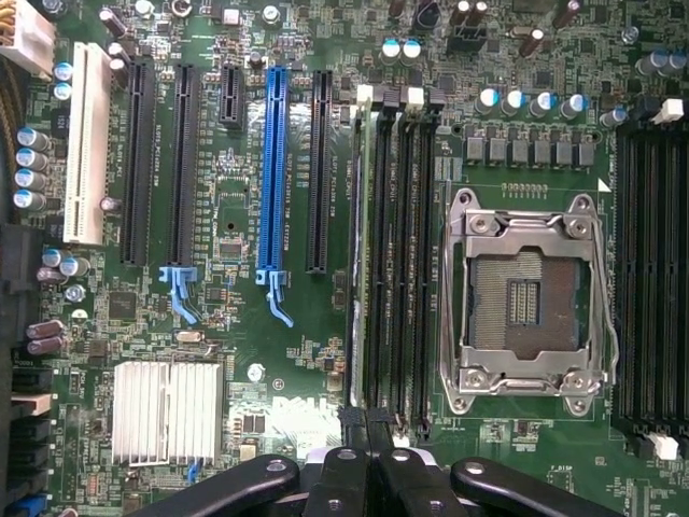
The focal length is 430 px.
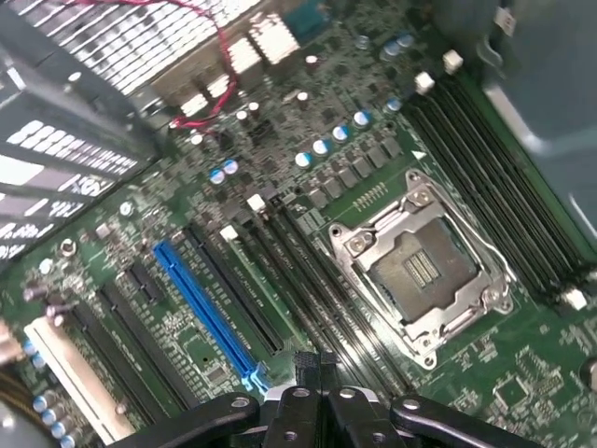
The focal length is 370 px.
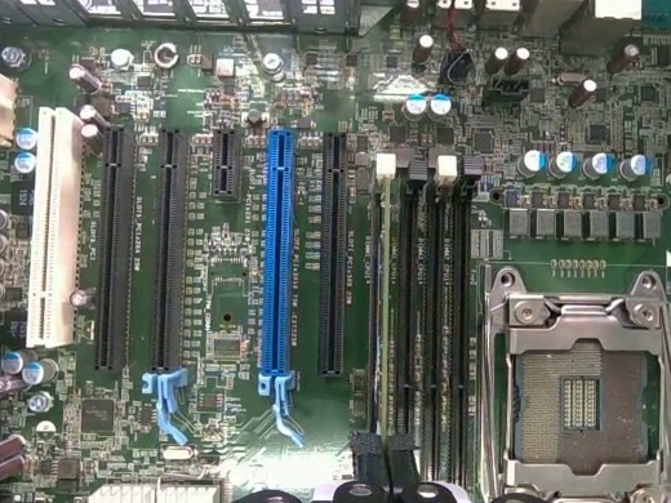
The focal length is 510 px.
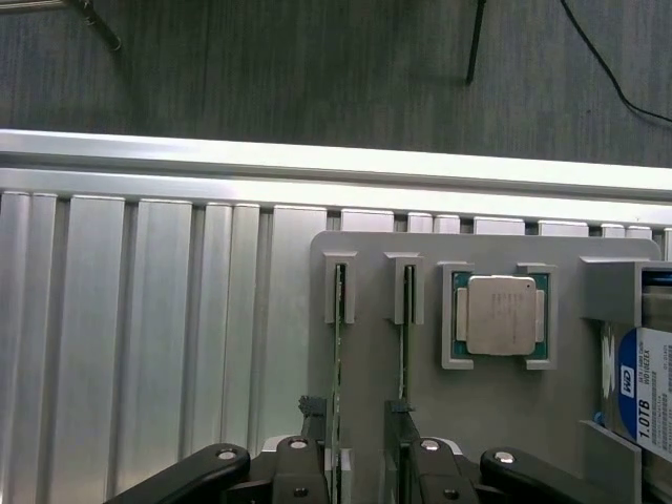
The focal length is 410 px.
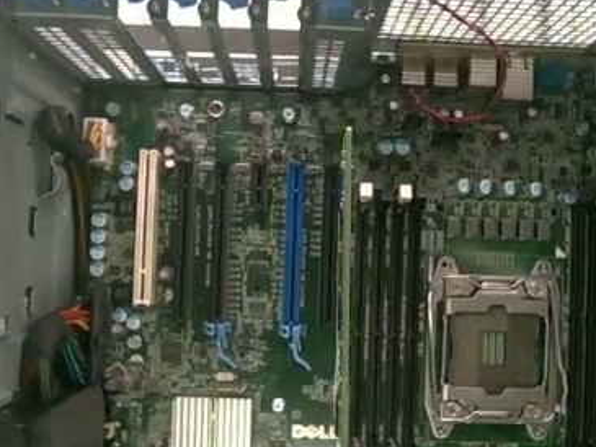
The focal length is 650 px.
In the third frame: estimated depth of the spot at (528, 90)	7.5 in.
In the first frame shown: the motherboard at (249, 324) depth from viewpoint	7.6 in.
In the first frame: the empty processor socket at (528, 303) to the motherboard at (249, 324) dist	5.1 in.
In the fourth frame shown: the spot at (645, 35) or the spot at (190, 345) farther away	The spot at (645, 35).
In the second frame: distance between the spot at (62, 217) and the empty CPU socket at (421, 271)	8.3 in.
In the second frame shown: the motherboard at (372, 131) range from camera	8.6 in.
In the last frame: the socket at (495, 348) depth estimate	14.3 in.
